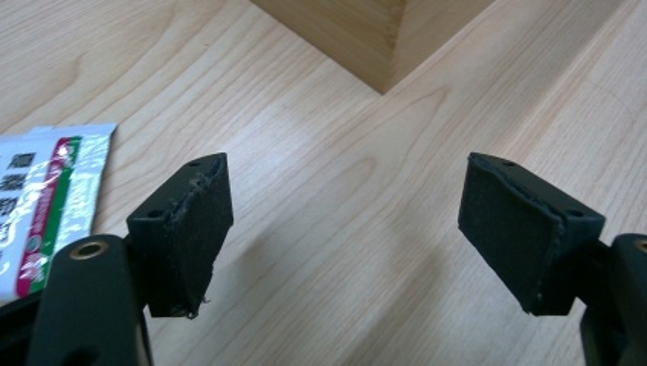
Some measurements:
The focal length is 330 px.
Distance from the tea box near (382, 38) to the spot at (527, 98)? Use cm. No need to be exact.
Around 7cm.
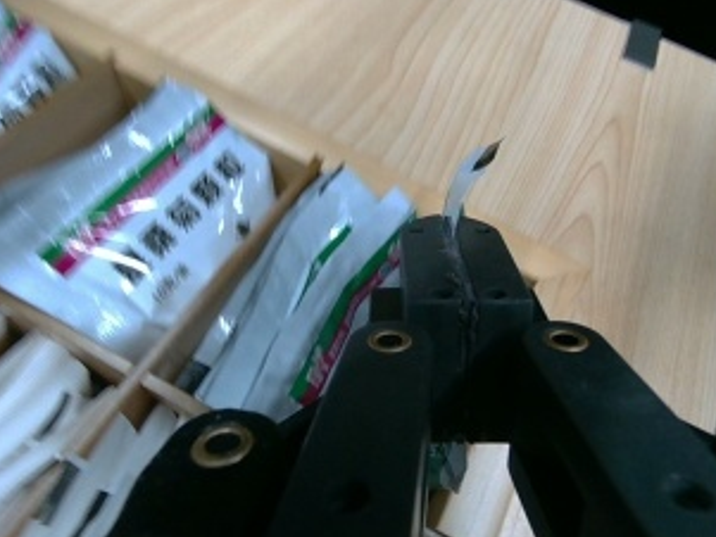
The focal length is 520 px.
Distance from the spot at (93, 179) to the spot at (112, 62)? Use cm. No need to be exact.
Around 5cm.
